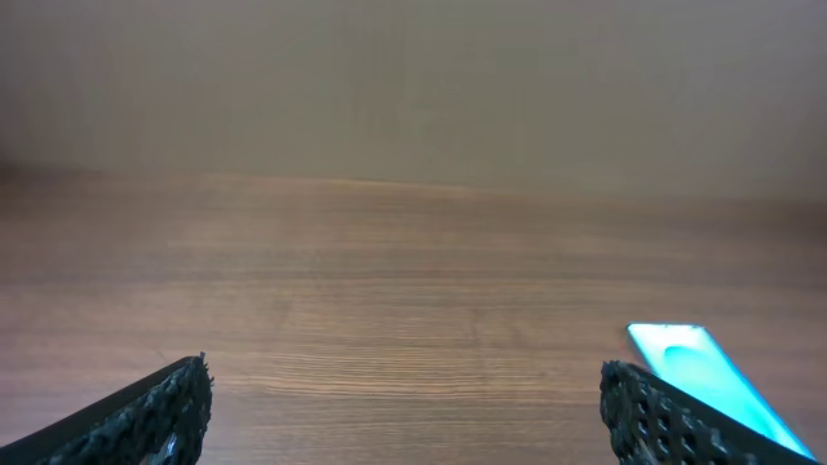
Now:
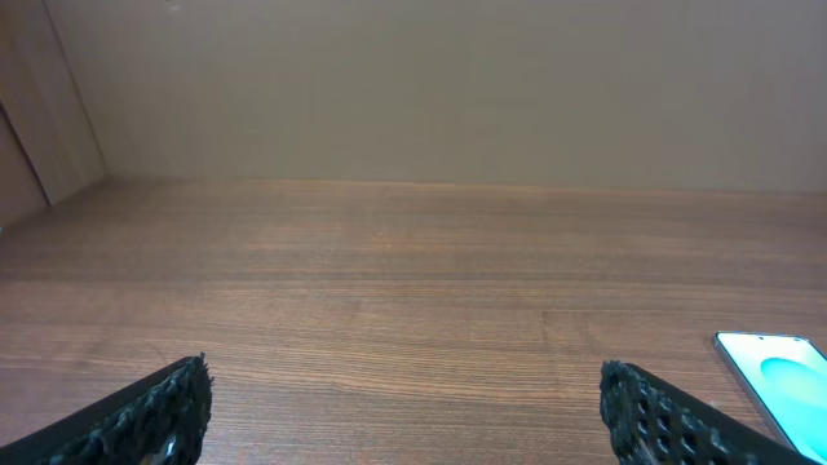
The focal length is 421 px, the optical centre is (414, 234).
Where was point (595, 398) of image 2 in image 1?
[519, 390]
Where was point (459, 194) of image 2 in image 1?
[395, 193]
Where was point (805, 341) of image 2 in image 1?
[702, 329]
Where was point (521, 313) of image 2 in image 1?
[451, 310]
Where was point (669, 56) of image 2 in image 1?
[592, 67]
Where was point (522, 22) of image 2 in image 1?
[457, 26]
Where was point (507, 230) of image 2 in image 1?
[441, 229]
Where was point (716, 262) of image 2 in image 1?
[630, 260]
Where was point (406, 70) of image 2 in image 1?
[342, 66]
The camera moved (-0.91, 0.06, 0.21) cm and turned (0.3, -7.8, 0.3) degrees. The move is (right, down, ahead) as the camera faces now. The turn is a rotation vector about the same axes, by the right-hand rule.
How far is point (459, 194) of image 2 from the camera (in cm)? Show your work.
Match in image 1: (395, 193)
Lens distortion: small
With the camera's turn undone = (395, 193) rotated by (-0.3, 7.8, -0.3) degrees = (452, 195)
Disparity in x = 452 - 459 = -7 px, too small to triangulate
Estimated depth ≈ 59.5 cm
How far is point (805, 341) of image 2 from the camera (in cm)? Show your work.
Match in image 1: (702, 329)
Lens distortion: small
With the camera's turn undone = (702, 329) rotated by (-0.3, 7.8, -0.3) degrees = (796, 340)
Disparity in x = 796 - 805 = -9 px, too small to triangulate
Estimated depth ≈ 33.0 cm
